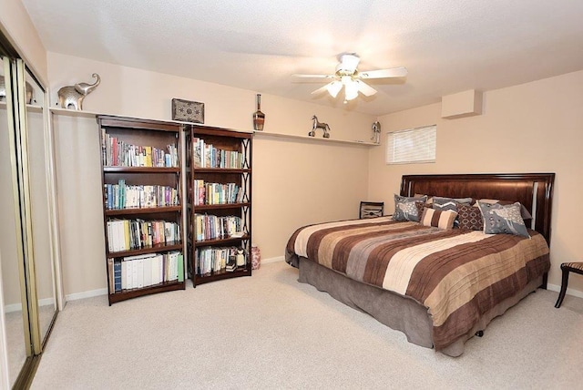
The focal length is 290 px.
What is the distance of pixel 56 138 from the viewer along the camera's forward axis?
2.76 m

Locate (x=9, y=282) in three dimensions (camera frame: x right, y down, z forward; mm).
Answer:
(-1646, 513, 1685)

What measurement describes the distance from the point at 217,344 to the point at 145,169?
71.8 inches

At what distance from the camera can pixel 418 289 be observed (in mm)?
2078

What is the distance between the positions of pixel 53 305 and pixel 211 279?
4.73ft

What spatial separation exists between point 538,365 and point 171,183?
362 centimetres

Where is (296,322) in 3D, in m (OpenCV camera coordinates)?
(0.04, 1.12, 2.53)

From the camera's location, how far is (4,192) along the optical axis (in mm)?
1808

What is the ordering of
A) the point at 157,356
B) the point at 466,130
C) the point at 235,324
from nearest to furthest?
1. the point at 157,356
2. the point at 235,324
3. the point at 466,130

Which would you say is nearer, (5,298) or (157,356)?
(5,298)

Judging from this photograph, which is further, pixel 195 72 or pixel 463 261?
pixel 195 72

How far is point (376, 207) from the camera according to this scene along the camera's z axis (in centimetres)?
496

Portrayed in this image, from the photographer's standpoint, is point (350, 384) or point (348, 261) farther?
point (348, 261)

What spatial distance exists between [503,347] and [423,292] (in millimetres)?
804

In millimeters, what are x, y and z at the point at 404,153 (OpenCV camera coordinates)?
(1856, -684, 4762)

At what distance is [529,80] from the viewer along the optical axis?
330cm

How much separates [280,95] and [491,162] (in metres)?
2.93

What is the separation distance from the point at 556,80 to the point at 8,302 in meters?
5.13

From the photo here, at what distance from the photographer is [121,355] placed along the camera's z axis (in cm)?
204

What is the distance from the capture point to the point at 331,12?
1.98 meters

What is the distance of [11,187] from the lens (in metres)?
1.87

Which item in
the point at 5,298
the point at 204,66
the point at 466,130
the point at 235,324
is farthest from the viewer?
the point at 466,130

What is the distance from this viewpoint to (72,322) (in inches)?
98.0
